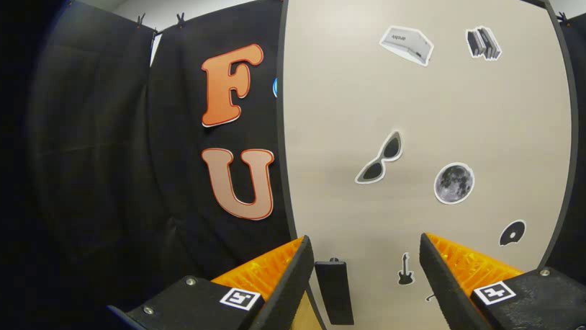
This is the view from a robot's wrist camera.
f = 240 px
From where the picture was taken, the point at (322, 181) is about 0.254 m away.
Of the point at (266, 63) and the point at (418, 132), the one farther from the camera is the point at (266, 63).
The camera depth at the point at (332, 203) is 0.257 m.
